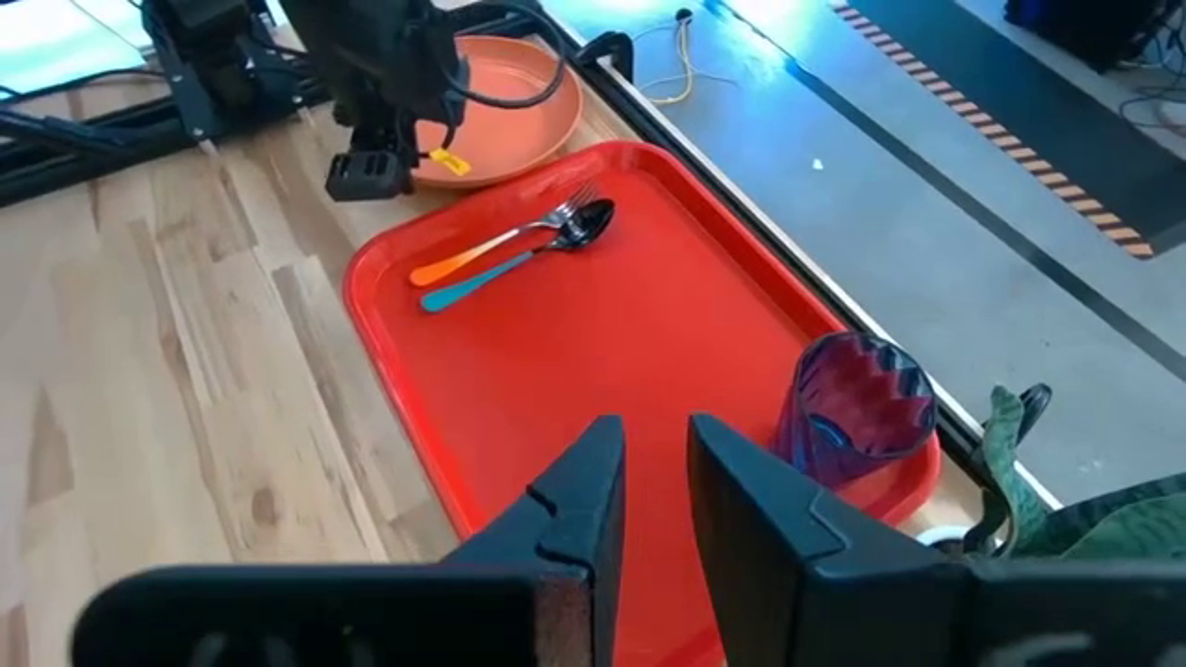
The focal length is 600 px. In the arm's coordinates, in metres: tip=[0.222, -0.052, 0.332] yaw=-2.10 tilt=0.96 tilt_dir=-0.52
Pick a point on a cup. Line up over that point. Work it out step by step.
Cup: at (858, 406)
Where the gripper would land: (624, 658)
Gap right in the image ≈ 0.169 m
Gap up in the image ≈ 0.155 m
Image right, in the arm's axes = (cos(yaw), sin(yaw)) = (cos(-2.10), sin(-2.10)) = (-0.505, -0.863)
Image up, in the arm's axes = (-sin(yaw), cos(yaw)) = (0.863, -0.505)
Move = gap right × image right + gap up × image up = 0.169 × (-0.505, -0.863) + 0.155 × (0.863, -0.505) = (0.048, -0.224) m
Goal = tip + move = (0.222, -0.052) + (0.048, -0.224) = (0.270, -0.276) m
Length of the move = √(0.048² + (-0.224)²) = 0.229 m
Lined up before moving (within 0.02 m)? 0.229 ≥ 0.02, so no
